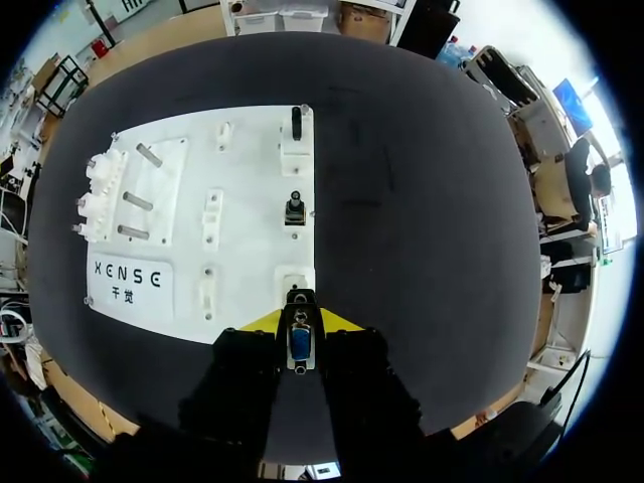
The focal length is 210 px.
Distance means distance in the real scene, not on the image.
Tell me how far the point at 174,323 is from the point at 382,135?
30.5 cm

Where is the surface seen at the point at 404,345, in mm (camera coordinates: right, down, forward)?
(99, 117, 187)

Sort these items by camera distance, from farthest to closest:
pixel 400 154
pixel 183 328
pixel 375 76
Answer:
pixel 375 76 → pixel 400 154 → pixel 183 328

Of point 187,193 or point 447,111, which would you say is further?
point 447,111

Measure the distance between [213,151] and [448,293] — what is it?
300 mm

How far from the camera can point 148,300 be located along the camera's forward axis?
0.163 m

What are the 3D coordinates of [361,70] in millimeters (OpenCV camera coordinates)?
(77, -244, 241)

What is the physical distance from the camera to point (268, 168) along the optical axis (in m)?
0.195

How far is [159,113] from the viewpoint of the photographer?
0.679 ft

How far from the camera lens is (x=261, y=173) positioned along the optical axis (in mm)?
194

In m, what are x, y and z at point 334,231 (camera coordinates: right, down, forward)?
(0.023, -0.003, 0.200)

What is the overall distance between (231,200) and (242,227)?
1.11 inches

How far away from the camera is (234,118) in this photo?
20.3 cm

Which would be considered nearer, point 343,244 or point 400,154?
point 343,244

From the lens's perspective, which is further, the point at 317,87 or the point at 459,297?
the point at 317,87

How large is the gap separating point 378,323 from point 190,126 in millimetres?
299

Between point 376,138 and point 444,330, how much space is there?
0.781 ft

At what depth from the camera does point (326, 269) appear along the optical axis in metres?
0.193

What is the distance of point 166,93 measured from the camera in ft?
0.699

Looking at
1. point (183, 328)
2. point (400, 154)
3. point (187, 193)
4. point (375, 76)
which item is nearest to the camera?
point (183, 328)

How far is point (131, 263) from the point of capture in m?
0.167

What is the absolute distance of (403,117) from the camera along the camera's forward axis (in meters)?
0.231

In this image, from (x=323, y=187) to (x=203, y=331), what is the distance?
18.1cm
